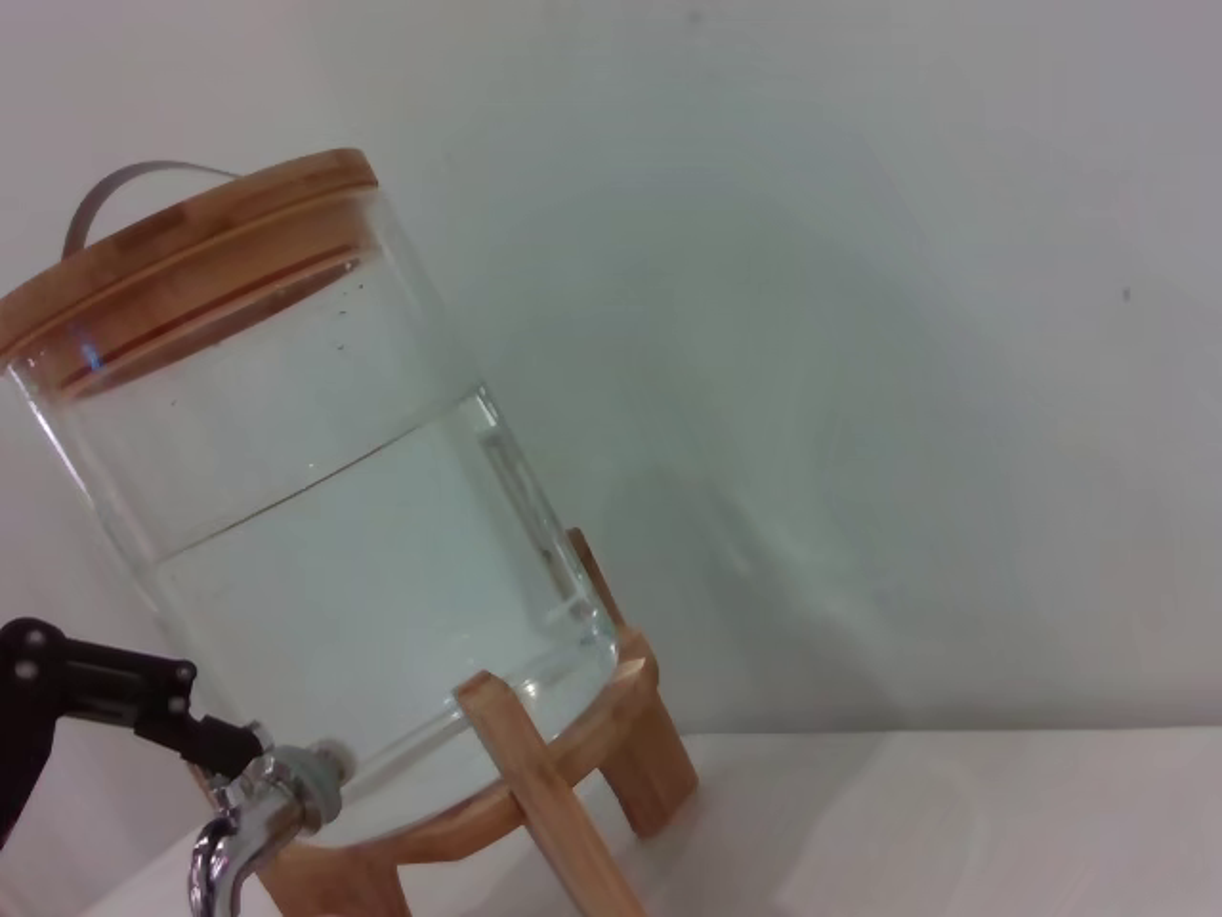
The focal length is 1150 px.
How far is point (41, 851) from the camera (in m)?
1.67
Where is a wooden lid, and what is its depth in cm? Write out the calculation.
Position in the image: (197, 272)
Edge pixels: (160, 213), (220, 339)
Span in the image = sqrt((220 - 160)**2 + (339 - 213)**2) = 140 px
Real span ~ 4.3 cm
Distance from the camera = focal length * real span / span in the image = 1150 * 4.3 / 140 = 35.3 cm
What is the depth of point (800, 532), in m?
0.51
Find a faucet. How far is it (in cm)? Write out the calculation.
Position in the image: (287, 793)
Edge pixels: (223, 787), (282, 847)
Span in the image = sqrt((282 - 223)**2 + (847 - 787)**2) = 84 px
Real span ~ 2.9 cm
Distance from the camera = focal length * real span / span in the image = 1150 * 2.9 / 84 = 39.7 cm
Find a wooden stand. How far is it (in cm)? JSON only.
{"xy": [638, 774], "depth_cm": 53.7}
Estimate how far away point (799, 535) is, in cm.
51.6
